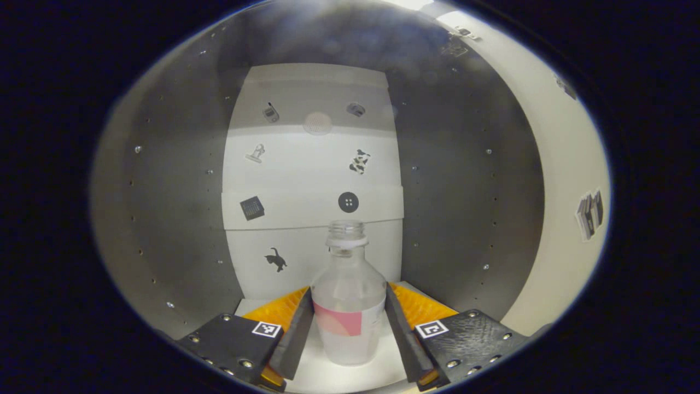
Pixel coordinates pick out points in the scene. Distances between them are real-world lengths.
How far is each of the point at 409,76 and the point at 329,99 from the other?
18.9 cm

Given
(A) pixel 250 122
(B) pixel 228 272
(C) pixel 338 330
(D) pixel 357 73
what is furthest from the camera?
(D) pixel 357 73

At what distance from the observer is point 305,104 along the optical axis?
1.046 ft

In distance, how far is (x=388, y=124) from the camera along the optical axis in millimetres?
362

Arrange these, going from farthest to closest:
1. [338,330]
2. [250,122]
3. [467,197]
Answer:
[250,122] → [467,197] → [338,330]

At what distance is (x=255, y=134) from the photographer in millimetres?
291

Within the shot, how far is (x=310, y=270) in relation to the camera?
30.8 centimetres

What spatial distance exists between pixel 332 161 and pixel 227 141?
0.743 ft

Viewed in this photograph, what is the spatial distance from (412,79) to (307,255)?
45.7 centimetres

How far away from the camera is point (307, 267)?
308 millimetres

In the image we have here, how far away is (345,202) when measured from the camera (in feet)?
1.08

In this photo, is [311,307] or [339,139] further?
[339,139]

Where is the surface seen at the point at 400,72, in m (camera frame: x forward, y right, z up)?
(0.292, 0.123, 0.340)

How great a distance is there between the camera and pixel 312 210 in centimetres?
31.4

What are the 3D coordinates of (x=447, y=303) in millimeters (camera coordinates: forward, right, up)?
(213, 172, -203)

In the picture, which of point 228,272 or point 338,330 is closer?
point 338,330

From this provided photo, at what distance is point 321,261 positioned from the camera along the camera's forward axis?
0.32 m

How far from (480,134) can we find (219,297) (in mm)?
458

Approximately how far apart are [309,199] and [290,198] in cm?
3.4

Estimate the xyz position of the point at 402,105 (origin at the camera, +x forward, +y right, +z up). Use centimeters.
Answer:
(32.0, 12.0, 23.5)

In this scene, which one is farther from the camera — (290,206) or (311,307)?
(290,206)

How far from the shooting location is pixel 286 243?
0.30 m

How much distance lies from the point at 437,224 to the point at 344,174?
19.9 cm
